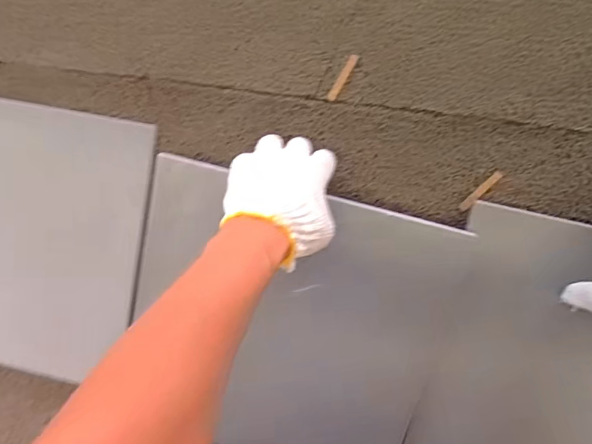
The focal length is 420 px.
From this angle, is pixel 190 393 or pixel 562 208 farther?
pixel 562 208

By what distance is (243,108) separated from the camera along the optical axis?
0.443 m

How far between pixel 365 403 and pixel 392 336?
0.304 ft

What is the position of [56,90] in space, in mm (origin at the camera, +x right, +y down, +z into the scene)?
(-262, -143, 460)

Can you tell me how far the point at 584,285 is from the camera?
0.373m

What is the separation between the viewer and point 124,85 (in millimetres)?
452

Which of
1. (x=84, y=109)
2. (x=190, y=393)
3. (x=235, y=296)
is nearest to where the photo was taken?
(x=190, y=393)

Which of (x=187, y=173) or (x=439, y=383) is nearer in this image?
(x=187, y=173)

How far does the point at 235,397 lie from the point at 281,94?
1.323ft

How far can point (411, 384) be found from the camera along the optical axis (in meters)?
0.526

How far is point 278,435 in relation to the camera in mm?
564

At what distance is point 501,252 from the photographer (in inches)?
18.32

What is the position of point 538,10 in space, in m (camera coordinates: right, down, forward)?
(0.231, -0.202, 0.408)

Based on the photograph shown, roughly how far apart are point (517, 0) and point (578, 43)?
2.78 inches

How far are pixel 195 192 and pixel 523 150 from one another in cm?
32.4

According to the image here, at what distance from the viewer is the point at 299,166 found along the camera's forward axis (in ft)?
1.210

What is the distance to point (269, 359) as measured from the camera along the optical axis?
0.590 metres

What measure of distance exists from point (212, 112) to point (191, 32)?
0.274 feet

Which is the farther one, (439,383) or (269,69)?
(439,383)

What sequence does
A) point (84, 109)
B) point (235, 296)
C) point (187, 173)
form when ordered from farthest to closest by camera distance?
point (84, 109)
point (187, 173)
point (235, 296)

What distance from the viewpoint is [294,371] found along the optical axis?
581mm

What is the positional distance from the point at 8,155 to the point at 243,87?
0.284 m

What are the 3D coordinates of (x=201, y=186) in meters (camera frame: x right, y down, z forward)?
(-0.092, -0.034, 0.412)
